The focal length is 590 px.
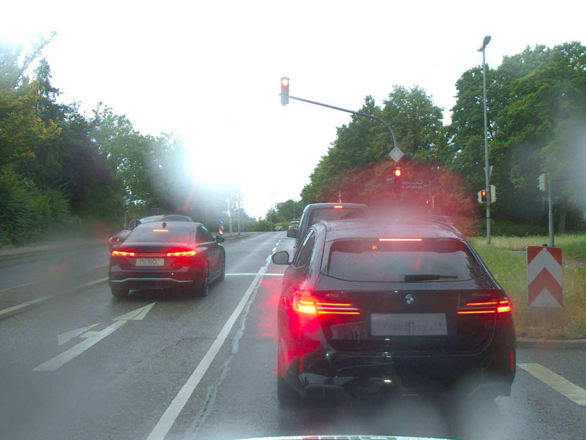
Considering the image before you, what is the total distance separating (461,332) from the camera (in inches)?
161

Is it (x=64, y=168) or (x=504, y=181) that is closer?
(x=64, y=168)

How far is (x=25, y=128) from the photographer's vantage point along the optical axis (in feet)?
97.9

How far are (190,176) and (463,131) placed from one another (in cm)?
4068

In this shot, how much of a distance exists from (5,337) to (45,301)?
270cm

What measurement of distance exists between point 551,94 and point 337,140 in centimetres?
3072

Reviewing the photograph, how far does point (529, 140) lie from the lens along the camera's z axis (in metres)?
45.1

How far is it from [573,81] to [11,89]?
116ft

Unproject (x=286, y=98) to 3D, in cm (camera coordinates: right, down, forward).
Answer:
(-19, -376, 1928)

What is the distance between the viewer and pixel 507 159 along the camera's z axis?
51160mm

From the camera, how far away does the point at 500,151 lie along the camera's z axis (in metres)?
48.1

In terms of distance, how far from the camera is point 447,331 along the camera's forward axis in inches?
163

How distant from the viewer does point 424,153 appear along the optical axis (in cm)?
5758

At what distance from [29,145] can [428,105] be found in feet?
134

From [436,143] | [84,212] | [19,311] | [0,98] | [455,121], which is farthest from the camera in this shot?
[436,143]

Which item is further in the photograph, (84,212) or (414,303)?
(84,212)

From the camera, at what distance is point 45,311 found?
32.3ft

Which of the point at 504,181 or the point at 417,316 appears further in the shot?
the point at 504,181

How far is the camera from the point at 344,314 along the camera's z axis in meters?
4.11

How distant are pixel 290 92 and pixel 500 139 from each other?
104 feet

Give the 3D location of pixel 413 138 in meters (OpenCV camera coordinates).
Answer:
(11.92, -7.70, 57.96)

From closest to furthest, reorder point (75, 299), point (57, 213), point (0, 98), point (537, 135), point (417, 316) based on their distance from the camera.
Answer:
point (417, 316) → point (75, 299) → point (0, 98) → point (57, 213) → point (537, 135)

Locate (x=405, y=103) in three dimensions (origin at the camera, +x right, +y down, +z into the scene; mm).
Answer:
(11401, -11203, 59352)
